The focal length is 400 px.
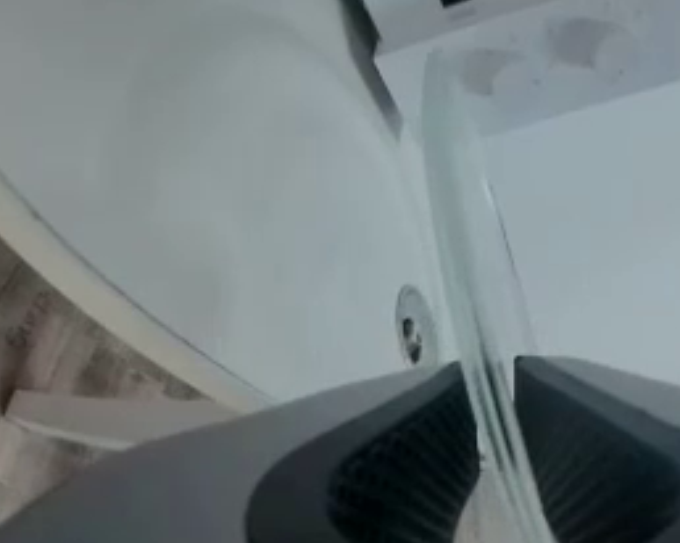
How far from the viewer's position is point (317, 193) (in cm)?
22.3

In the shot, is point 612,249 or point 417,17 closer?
point 417,17

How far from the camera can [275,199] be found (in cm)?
18.8

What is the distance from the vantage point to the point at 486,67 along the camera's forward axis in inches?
9.49

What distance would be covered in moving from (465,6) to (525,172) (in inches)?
23.12

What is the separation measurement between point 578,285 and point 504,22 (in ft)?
3.354

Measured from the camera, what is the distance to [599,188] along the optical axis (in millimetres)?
735

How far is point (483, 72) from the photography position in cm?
24.6

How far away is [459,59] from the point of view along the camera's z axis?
0.798ft

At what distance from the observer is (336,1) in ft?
0.898

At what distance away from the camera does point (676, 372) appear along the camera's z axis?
59.41 inches

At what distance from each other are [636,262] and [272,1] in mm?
1126

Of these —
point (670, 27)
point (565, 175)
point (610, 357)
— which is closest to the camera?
point (670, 27)

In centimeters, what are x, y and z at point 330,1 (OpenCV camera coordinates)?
(-2.0, -19.7, 26.5)

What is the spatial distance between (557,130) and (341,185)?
1.988 ft

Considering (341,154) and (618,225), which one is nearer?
(341,154)

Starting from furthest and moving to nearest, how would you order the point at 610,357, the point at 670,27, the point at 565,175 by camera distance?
1. the point at 610,357
2. the point at 565,175
3. the point at 670,27

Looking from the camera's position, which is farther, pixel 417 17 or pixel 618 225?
pixel 618 225

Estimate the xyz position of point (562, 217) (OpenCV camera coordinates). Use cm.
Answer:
(50.9, -11.2, 82.1)

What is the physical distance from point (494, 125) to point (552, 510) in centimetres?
26.8

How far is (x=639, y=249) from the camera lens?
86.6 cm

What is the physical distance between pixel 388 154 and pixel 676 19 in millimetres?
253

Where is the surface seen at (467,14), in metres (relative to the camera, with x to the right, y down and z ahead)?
(0.077, -0.177, 0.228)
